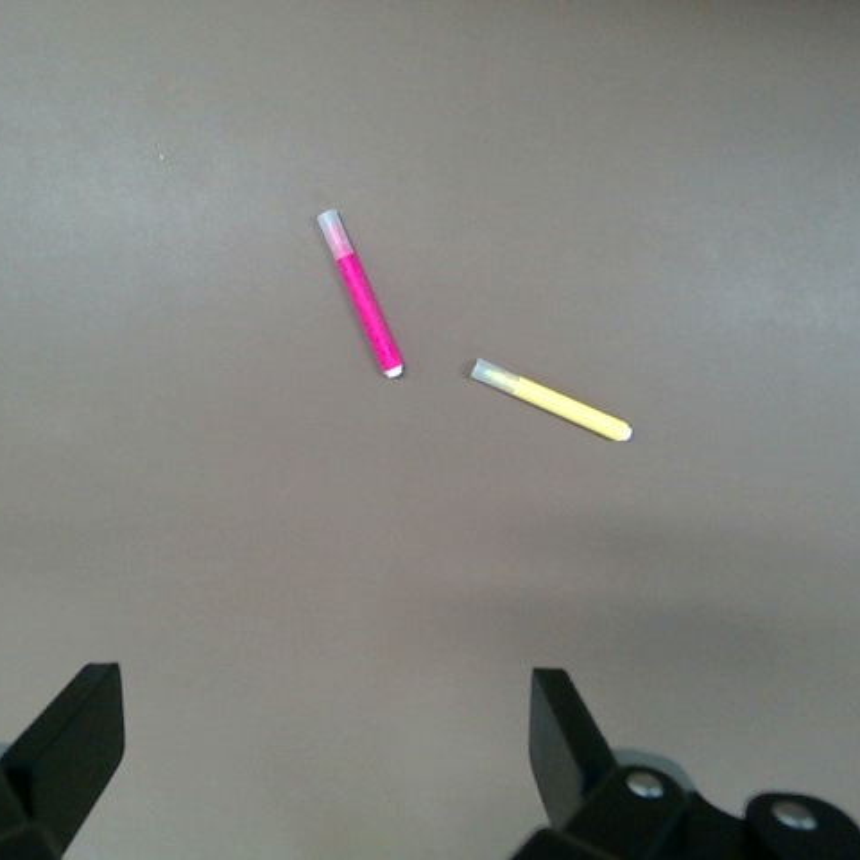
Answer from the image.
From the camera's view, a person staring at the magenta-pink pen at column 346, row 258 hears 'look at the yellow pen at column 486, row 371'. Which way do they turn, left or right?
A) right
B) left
A) right

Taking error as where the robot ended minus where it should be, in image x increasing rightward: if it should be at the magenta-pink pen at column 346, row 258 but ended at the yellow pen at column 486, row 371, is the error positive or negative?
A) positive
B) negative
A) positive

